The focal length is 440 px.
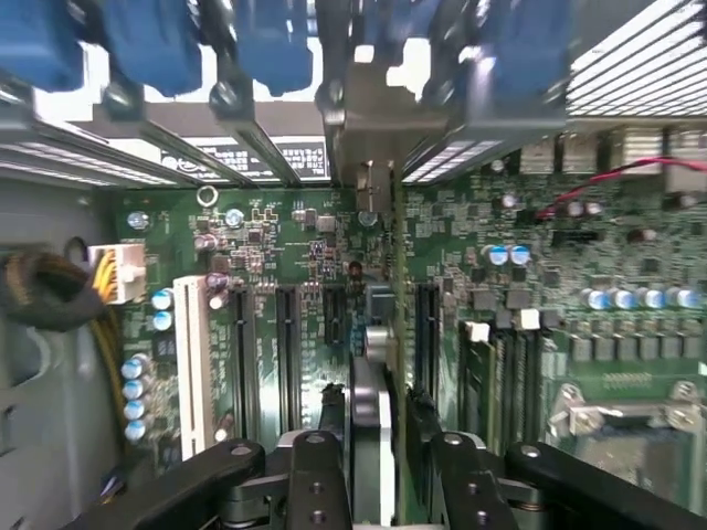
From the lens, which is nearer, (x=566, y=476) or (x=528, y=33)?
(x=528, y=33)

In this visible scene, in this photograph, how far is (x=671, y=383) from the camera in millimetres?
202

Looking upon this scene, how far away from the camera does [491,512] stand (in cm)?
7.4

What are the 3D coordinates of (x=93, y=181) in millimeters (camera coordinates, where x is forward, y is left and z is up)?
(159, 96, 33)

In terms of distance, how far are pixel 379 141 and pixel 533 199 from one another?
0.119m

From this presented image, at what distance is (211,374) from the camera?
19.4 cm

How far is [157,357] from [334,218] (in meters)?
0.099

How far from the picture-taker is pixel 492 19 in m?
0.069

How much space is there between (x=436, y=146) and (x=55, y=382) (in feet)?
0.521

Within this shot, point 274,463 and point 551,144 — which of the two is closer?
point 274,463

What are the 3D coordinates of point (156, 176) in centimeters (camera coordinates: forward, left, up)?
(15.6, 7.1, 3.4)

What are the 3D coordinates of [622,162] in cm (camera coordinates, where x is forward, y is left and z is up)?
(16.7, -10.5, 4.2)

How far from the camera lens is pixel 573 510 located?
0.085 meters

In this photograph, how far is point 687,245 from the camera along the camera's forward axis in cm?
19.7

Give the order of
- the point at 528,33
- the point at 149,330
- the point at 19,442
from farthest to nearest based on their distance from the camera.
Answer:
the point at 149,330
the point at 19,442
the point at 528,33

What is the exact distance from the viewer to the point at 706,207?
196mm

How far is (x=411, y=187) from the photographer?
0.191 m

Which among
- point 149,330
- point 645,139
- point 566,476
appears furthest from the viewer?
point 149,330

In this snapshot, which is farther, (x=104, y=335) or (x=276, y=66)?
(x=104, y=335)

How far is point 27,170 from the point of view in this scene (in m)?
0.129

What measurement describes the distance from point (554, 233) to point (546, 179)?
0.024 m

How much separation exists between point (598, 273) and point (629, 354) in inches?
1.54

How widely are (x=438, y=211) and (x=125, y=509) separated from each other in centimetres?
15.6
